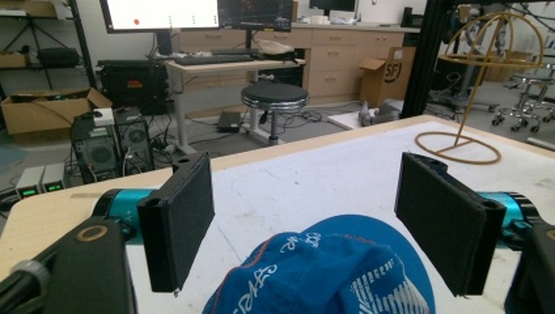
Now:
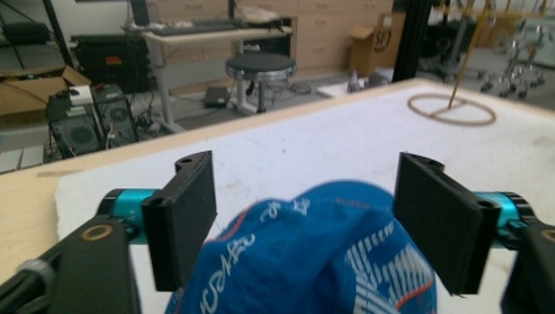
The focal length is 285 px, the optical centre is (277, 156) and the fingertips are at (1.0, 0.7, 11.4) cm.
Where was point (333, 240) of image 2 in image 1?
[341, 273]
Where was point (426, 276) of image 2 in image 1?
[422, 308]
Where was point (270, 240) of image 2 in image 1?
[289, 269]
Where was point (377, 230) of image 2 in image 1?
[379, 266]
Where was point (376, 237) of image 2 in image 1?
[378, 271]
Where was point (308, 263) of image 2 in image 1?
[321, 291]
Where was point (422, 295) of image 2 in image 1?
out of view
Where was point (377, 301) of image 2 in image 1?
out of view
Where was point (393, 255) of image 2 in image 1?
[392, 288]
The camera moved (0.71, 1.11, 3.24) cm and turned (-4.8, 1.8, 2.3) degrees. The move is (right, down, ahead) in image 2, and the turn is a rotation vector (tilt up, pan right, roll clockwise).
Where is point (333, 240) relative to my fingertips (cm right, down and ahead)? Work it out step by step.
Match in image 1: (341, 273)
Lens distortion: small
Corrected for the turn = (341, 273) rotated by (4.8, -1.8, -2.3) degrees = (334, 243)
Shift in y = 243 - 240 = 3 px, too small to triangulate
Estimated depth: about 13.2 cm
Right of the camera = (x - centre x) * depth / focal length = (333 - 277) * 13.2 / 285 = 2.6 cm
Down from the camera = (y - centre y) * depth / focal length = (240 - 156) * 13.2 / 285 = 3.9 cm
From the fingertips = (right, down, depth) - fingertips = (2.6, 3.9, 13.2) - (1.0, 0.7, 11.4) = (1.6, 3.2, 1.8) cm
Is that point where the fingertips would close? no
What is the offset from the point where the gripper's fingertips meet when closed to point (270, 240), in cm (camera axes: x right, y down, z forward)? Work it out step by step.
Match in image 1: (289, 269)
Lens distortion: small
Corrected for the turn = (289, 269) rotated by (4.8, -1.8, -2.3) degrees = (284, 242)
Shift in x = 284 - 270 = 14 px
Pixels from centre = 284 - 277 = 7 px
Depth = (focal length * move right - pixels from centre * move ahead) / shift = (285 * 0.71 - 7 * 3.24) / 14 = (202.35 - 22.68) / 14 = 179.67 / 14 = 12.8 cm
Right of the camera = (x - centre x) * depth / focal length = (270 - 277) * 12.8 / 285 = -0.3 cm
Down from the camera = (y - centre y) * depth / focal length = (240 - 156) * 12.8 / 285 = 3.8 cm
From the fingertips = (right, down, depth) - fingertips = (-0.3, 3.8, 12.8) - (1.0, 0.7, 11.4) = (-1.3, 3.1, 1.4) cm
Is that point where the fingertips would close? no
